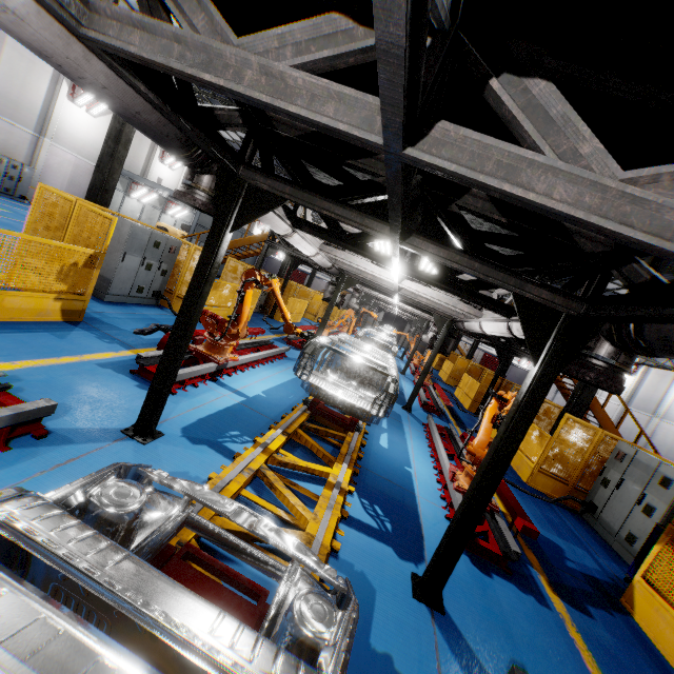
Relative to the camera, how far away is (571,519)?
816cm

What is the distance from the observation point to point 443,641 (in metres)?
3.27

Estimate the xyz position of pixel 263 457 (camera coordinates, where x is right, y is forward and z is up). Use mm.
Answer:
(-995, 4582, -1640)

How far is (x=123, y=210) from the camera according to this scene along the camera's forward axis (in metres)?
25.6

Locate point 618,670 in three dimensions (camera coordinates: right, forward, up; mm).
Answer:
(3275, 3918, -3875)

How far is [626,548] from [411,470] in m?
4.99

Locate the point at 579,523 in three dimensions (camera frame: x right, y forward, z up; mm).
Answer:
(5853, 8125, -4507)

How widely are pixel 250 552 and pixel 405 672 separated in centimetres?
177

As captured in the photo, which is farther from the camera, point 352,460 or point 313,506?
point 352,460

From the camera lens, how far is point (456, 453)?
8516 mm

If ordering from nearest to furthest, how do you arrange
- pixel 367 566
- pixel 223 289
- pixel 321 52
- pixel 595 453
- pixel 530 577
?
pixel 321 52 < pixel 367 566 < pixel 530 577 < pixel 595 453 < pixel 223 289

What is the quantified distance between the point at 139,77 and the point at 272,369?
7629mm

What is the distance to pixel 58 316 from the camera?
6473mm

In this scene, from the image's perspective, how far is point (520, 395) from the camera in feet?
11.5

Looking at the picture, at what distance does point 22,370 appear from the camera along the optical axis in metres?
4.53

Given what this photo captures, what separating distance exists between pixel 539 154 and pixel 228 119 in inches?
120

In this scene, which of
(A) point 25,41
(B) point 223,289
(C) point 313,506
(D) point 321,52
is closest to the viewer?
(D) point 321,52

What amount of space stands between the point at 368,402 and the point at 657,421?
1265 inches

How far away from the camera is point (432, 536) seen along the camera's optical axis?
4.91 meters

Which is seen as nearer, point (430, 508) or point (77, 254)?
point (430, 508)

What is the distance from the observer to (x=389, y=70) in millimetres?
1149

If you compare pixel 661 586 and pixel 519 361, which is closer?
pixel 661 586

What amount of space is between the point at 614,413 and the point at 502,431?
119 ft
